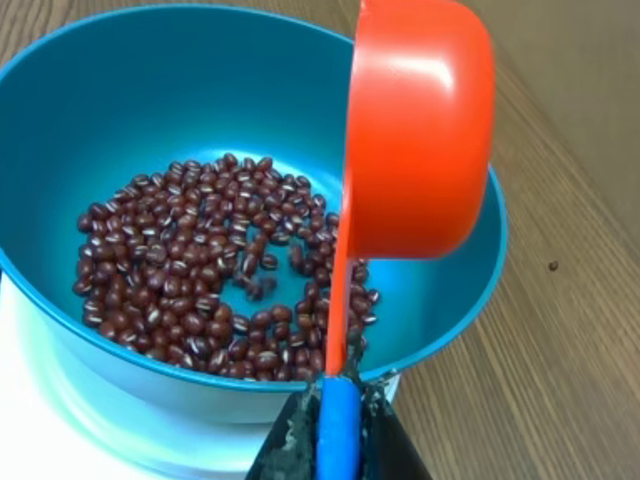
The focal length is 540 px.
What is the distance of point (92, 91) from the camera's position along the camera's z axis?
20.5 centimetres

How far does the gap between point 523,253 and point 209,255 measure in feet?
0.68

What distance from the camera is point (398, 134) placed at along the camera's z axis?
0.10 m

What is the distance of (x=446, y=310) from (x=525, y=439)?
11.5cm

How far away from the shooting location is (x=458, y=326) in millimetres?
143

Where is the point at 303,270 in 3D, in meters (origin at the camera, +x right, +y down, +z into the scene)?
(-0.006, 0.012, 0.223)

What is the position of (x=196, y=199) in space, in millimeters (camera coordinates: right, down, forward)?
(-51, -17, 231)

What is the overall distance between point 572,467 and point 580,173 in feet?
0.80

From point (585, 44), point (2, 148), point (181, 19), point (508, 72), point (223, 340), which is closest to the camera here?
point (2, 148)

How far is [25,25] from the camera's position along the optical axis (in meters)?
0.35

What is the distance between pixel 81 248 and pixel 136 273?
0.02m

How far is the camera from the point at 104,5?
38.2 centimetres

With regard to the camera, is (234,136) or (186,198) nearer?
(186,198)

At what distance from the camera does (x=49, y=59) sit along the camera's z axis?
0.602ft

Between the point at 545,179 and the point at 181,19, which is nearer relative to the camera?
the point at 181,19

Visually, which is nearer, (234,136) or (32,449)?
(32,449)

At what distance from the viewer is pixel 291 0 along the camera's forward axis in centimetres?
46.1

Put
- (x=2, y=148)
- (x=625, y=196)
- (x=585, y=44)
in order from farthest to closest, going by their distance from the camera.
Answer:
(x=585, y=44) > (x=625, y=196) > (x=2, y=148)

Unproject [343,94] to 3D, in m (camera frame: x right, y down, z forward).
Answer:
(0.011, -0.064, 0.239)

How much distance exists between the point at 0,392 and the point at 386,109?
164 mm

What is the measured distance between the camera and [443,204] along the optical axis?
0.336ft

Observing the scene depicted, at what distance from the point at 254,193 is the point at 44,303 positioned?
13.0 cm

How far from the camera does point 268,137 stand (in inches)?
10.11
